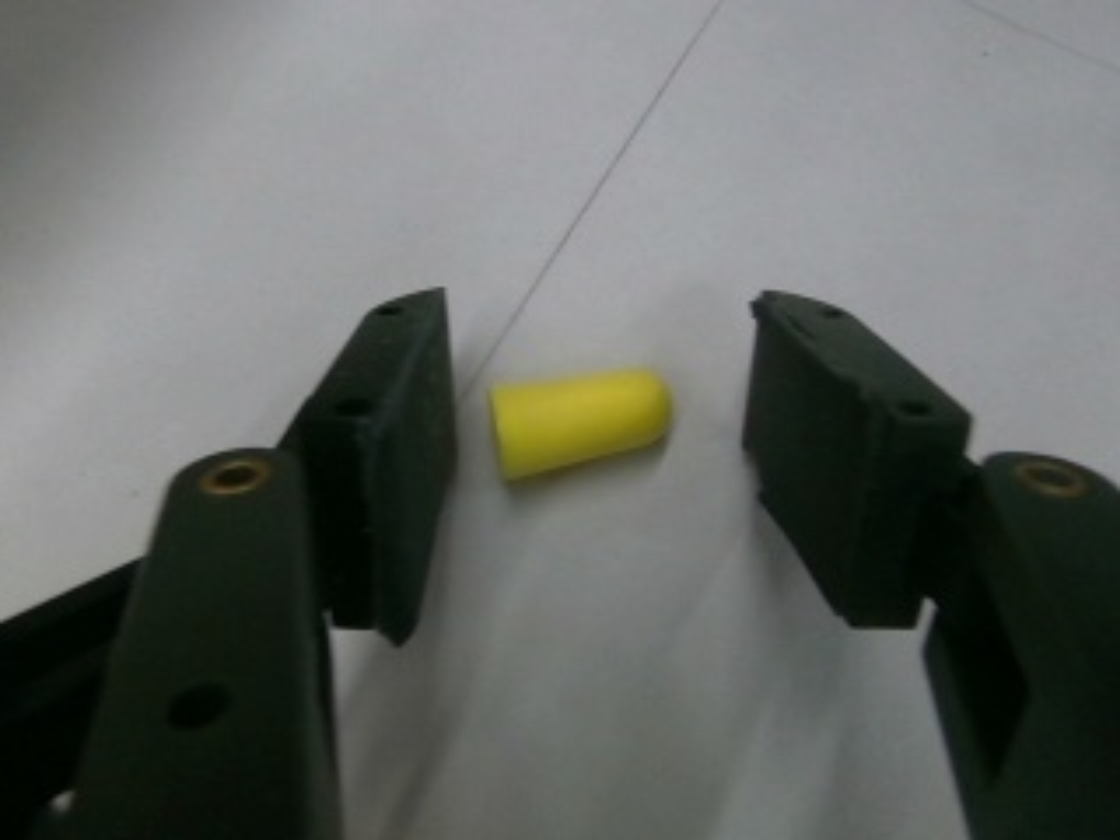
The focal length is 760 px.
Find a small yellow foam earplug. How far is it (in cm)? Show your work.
Location: (579, 418)
Edge pixels: (499, 433), (668, 407)
Span in pixels = √((668 − 499)² + (433 − 407)²) = 171 px
Actual span ≈ 2.3 cm
Depth = focal length × actual span ÷ span in pixels = 760 × 2.3 ÷ 171 = 10.2 cm
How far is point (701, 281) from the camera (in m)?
0.12
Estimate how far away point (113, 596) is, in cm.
6.3
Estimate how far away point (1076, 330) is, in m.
0.12
